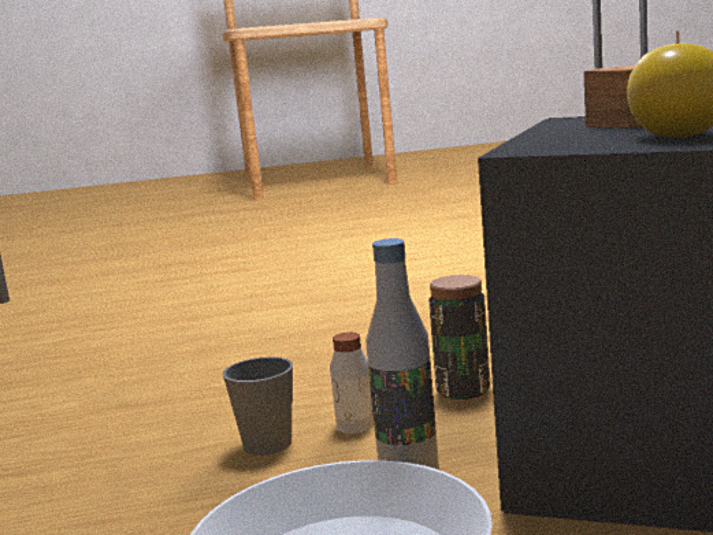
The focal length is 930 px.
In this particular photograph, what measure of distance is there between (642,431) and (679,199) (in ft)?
0.642

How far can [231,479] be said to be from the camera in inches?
37.06

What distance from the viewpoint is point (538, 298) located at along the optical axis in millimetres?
751

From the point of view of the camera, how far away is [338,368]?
3.291 ft

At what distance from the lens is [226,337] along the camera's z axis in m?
1.404

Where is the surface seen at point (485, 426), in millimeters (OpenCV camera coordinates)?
(139, 171, 997)

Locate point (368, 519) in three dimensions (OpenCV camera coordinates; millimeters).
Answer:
(11, 223, 825)

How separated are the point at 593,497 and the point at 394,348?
0.721 ft

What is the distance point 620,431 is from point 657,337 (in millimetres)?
89

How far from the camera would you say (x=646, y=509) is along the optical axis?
2.503 ft

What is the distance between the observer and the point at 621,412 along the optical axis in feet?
2.458

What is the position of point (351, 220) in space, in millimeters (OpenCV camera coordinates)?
(-12, -109, 2189)

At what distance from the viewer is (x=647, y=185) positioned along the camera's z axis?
69.5cm

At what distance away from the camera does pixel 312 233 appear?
2.092 m

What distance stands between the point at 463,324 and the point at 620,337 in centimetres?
32.6

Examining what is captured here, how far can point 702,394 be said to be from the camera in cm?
72.0

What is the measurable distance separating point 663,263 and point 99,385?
81.1 cm
